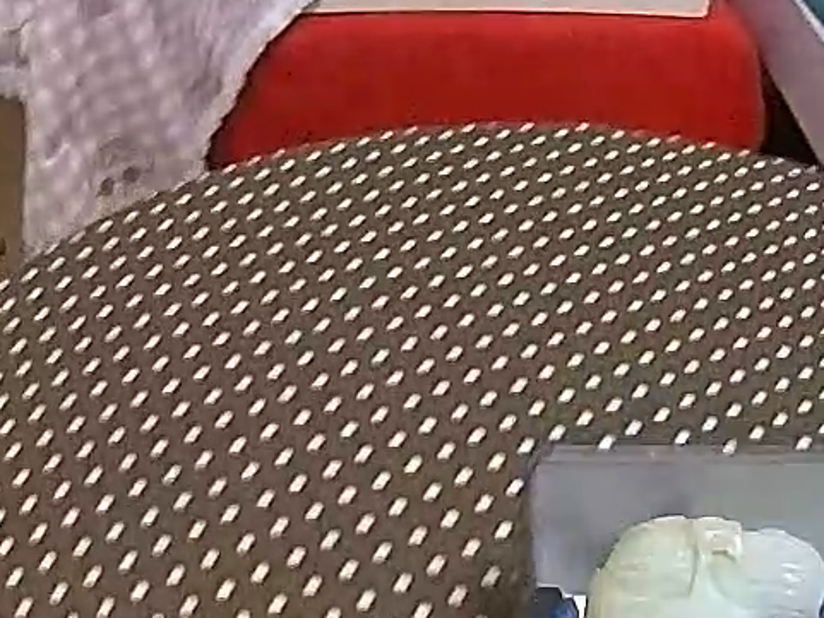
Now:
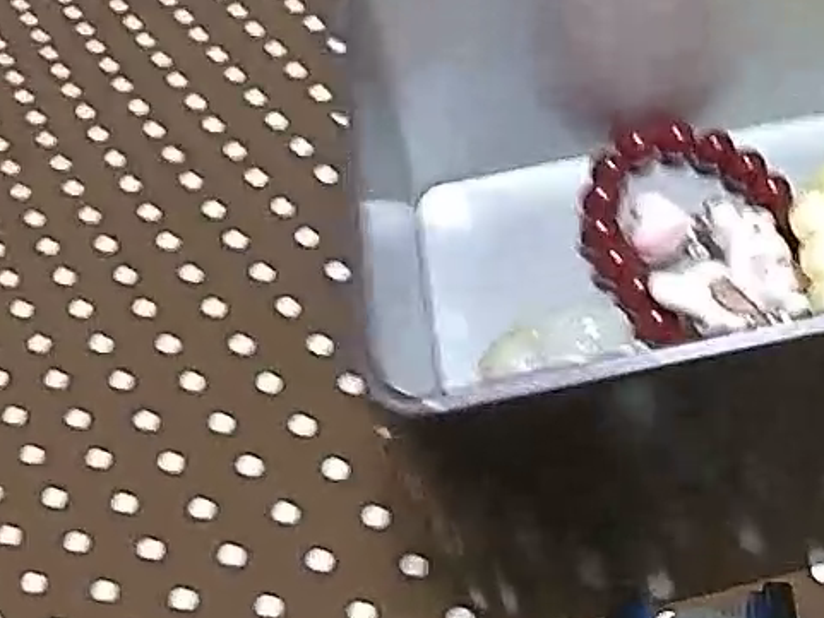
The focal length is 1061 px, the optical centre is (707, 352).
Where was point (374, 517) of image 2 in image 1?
out of view
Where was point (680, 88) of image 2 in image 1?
hidden
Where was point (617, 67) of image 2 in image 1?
hidden
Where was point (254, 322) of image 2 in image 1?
out of view
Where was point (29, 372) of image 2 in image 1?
out of view
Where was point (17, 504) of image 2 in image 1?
out of view
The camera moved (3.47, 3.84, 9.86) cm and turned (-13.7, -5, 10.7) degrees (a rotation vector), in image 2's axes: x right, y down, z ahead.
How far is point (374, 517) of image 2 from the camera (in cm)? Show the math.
Same point in image 1: out of view, so can't triangulate
Estimated depth ≈ 17.2 cm
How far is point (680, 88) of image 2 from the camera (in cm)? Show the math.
Same point in image 1: hidden, so can't triangulate
Estimated depth ≈ 20.3 cm
